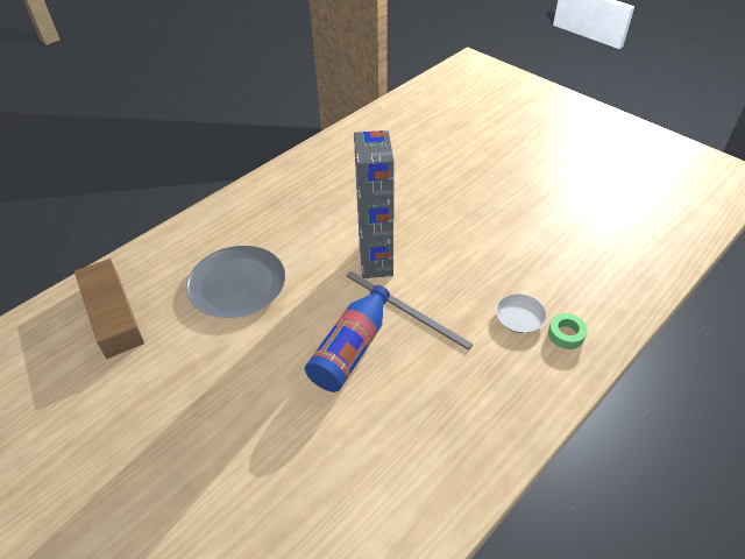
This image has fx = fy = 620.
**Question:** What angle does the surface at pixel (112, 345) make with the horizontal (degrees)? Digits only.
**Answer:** 90

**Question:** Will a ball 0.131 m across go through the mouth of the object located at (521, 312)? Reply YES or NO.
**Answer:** NO

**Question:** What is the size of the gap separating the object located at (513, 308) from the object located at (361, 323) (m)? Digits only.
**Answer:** 0.169

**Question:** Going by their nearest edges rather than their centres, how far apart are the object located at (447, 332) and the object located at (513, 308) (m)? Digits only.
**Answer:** 0.059

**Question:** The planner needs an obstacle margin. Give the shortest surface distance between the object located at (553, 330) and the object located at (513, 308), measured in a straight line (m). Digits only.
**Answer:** 0.007

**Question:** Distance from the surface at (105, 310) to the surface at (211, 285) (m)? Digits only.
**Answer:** 0.169

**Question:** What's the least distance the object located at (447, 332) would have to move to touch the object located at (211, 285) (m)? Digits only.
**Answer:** 0.102

